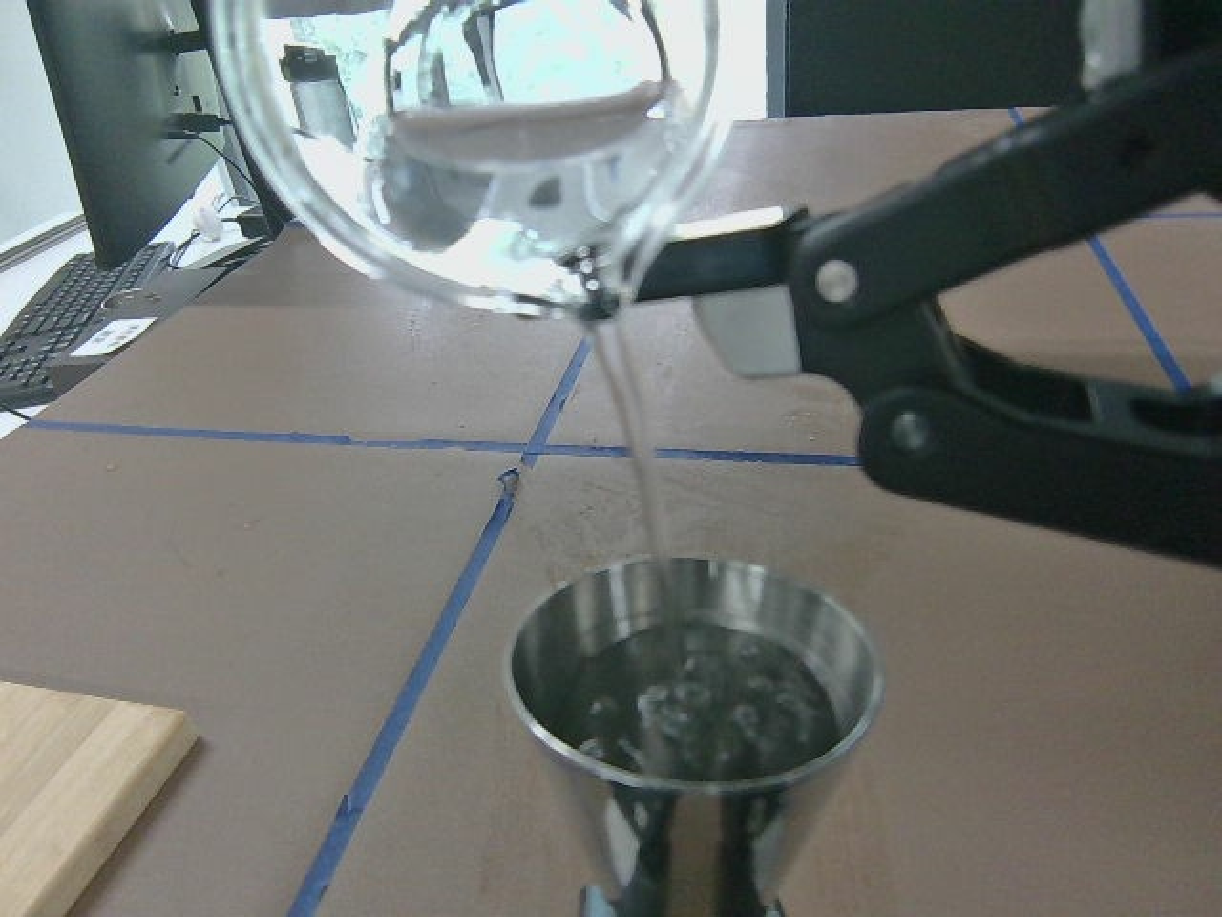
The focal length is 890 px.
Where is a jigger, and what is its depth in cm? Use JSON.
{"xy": [694, 849], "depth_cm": 18.7}
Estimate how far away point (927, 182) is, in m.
0.105
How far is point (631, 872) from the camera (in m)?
0.194
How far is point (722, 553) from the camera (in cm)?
46.8
